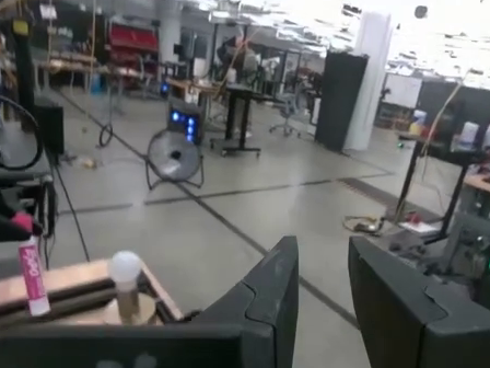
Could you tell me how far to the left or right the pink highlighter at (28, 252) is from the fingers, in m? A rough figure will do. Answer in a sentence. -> The arm's lateral step to align the jaws with the pink highlighter at (28, 252) is 0.31 meters left.
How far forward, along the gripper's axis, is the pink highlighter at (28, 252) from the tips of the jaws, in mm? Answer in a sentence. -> In the pointing direction, the distance still to close between the jaws and the pink highlighter at (28, 252) is 260 millimeters.
